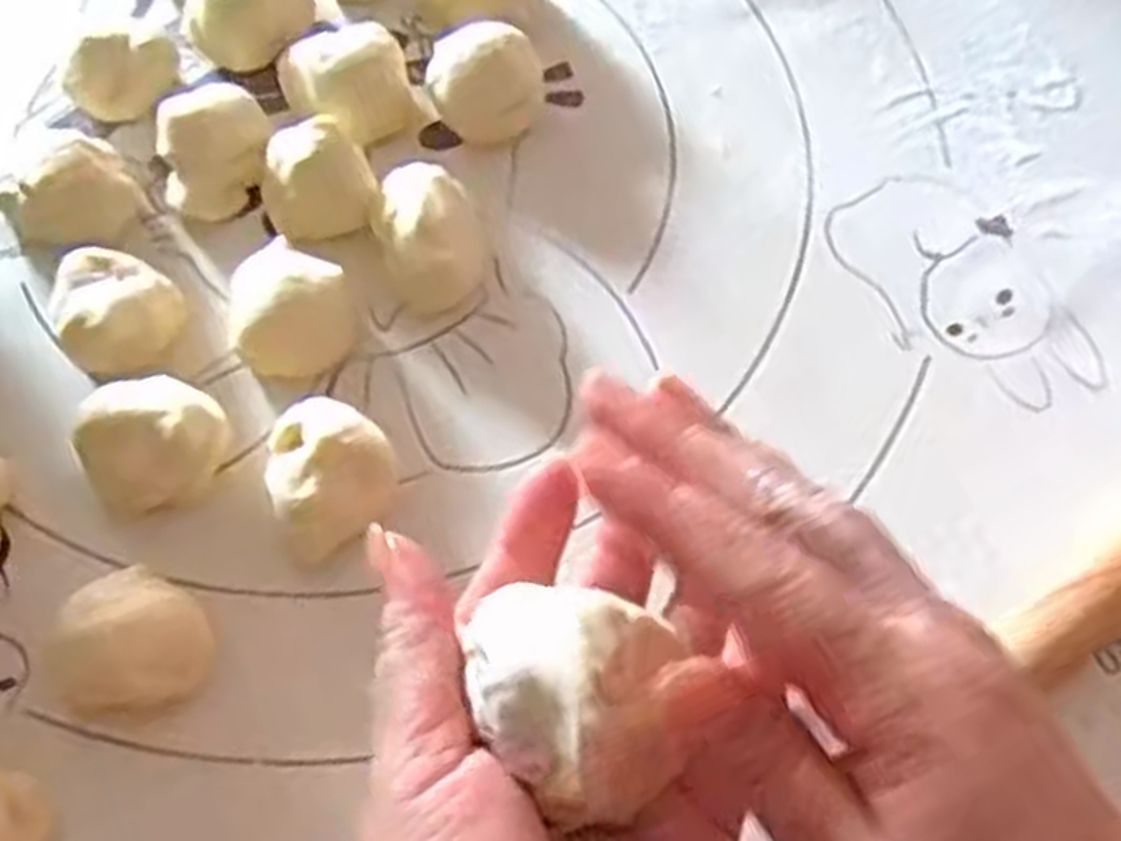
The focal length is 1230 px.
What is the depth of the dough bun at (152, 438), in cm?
37.9
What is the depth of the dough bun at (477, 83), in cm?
45.4
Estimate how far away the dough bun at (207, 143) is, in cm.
44.6
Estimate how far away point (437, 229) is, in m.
0.413
